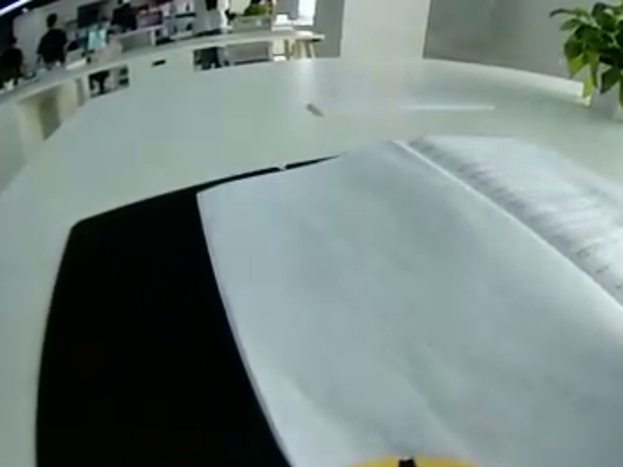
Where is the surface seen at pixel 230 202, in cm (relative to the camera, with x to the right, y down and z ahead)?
(-6.0, -2.3, 27.6)

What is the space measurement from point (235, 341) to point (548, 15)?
3.16 meters

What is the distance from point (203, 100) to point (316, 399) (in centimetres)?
57.5

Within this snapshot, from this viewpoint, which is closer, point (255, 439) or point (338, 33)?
point (255, 439)

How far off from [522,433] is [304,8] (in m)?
6.96

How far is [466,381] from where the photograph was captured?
135 mm

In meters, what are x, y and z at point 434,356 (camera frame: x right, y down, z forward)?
(0.050, 0.051, 0.147)

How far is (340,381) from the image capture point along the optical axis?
14.3 centimetres

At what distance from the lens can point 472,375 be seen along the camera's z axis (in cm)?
13.6

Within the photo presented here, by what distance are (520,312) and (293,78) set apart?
2.180 ft

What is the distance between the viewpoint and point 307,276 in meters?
0.20

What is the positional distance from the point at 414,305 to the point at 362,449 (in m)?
0.08

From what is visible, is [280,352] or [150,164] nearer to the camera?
[280,352]

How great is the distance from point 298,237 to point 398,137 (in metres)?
0.21

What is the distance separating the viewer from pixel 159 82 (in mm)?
859

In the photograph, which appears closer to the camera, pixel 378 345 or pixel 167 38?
pixel 378 345

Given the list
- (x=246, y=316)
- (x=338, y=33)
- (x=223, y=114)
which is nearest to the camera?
(x=246, y=316)

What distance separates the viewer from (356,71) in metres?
0.78

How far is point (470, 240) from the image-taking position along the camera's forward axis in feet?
0.69

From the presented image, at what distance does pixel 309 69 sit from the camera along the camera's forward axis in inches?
32.12

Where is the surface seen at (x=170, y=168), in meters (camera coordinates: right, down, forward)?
(-0.138, -0.064, 0.348)

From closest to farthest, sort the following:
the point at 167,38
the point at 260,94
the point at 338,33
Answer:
the point at 260,94 → the point at 338,33 → the point at 167,38

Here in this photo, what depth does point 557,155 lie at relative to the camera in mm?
357
